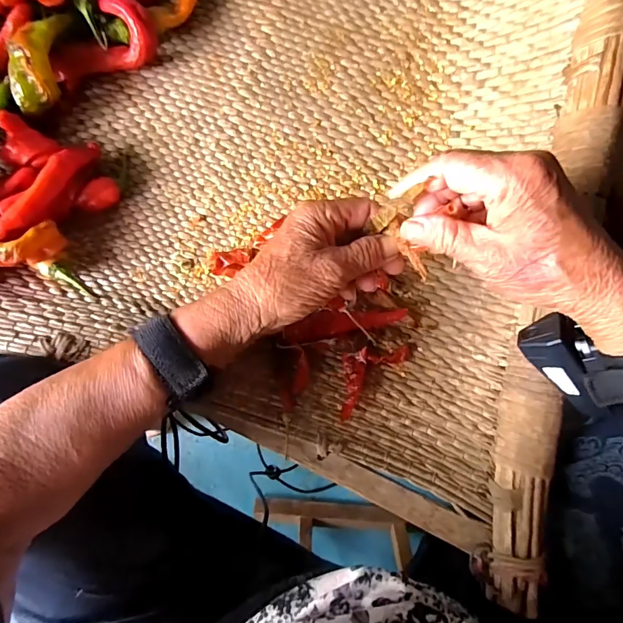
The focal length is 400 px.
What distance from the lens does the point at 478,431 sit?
31.9cm

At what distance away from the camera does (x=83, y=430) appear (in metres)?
0.21

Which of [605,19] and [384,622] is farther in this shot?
[605,19]

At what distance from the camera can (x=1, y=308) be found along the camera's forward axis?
32.0 centimetres

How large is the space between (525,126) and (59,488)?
1.406 ft

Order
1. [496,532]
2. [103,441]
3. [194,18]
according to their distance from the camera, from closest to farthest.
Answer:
[103,441]
[496,532]
[194,18]

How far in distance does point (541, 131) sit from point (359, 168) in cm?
15.2

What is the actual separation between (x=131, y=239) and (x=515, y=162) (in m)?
0.30

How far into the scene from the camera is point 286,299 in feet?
0.79

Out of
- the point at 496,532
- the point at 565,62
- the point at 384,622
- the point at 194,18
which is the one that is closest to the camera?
the point at 384,622

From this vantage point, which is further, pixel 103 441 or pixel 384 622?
pixel 384 622

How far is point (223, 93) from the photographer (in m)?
0.38

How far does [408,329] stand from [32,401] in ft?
0.90

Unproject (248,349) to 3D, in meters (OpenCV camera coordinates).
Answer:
(-0.053, 0.032, 0.333)

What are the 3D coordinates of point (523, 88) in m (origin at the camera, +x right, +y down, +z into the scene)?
(0.186, -0.196, 0.355)

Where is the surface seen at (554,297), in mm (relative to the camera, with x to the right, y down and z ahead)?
(125, -7, 210)

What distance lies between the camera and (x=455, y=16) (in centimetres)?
40.6

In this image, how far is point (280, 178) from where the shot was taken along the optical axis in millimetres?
370

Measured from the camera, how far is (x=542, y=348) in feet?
0.86

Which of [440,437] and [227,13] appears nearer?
[440,437]

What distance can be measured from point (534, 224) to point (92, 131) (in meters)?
0.38

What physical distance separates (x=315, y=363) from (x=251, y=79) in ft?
0.91

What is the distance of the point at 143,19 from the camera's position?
349 millimetres
